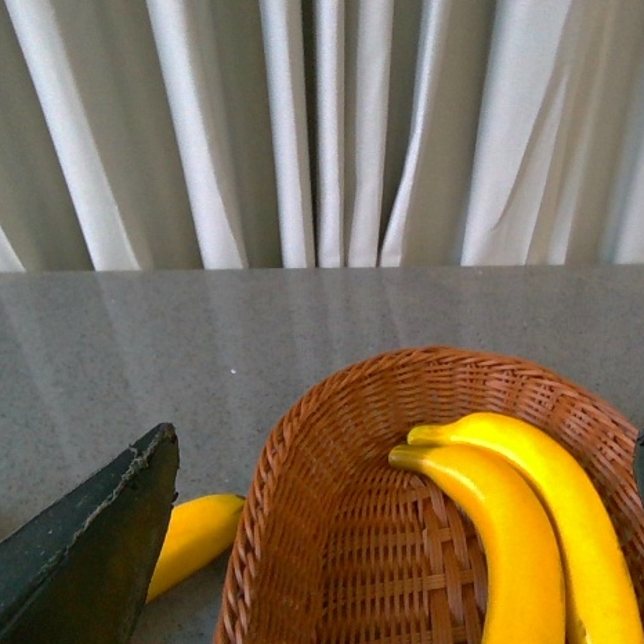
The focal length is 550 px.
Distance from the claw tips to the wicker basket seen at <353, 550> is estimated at 264 mm.
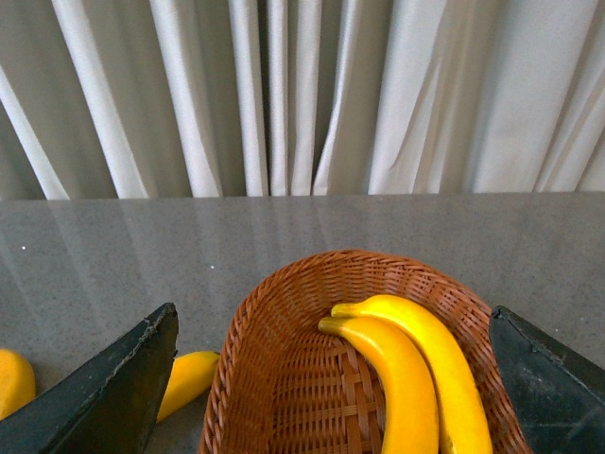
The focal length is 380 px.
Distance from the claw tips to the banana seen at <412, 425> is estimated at 206 mm.
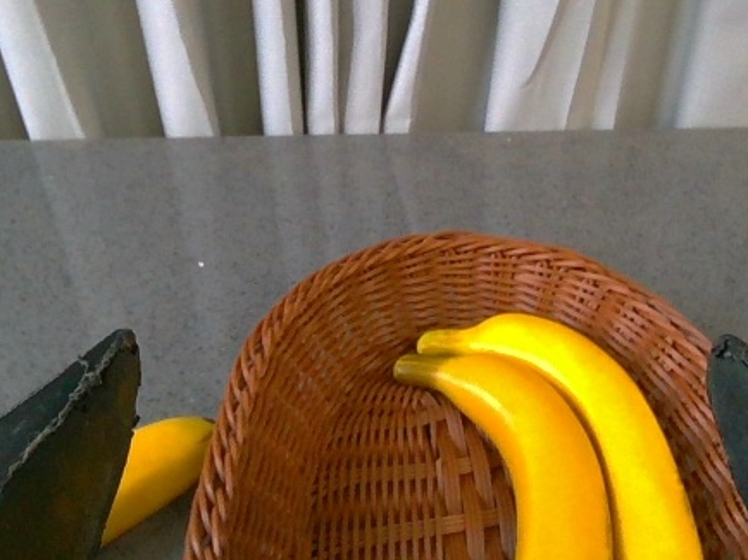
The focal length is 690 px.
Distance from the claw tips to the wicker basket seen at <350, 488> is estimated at 265 mm.
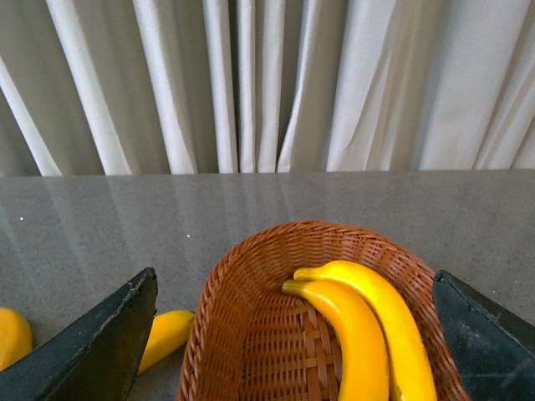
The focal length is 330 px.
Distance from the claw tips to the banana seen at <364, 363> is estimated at 210 mm.
